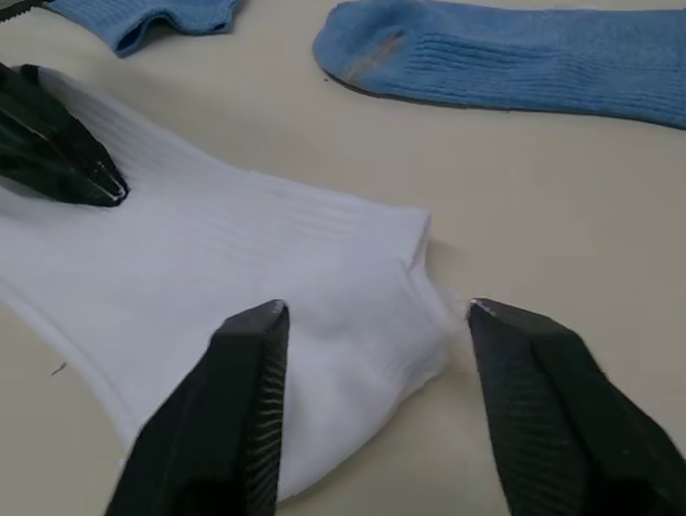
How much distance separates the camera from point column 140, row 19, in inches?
9.8
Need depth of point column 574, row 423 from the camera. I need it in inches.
2.4
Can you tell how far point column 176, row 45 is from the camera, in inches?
10.1
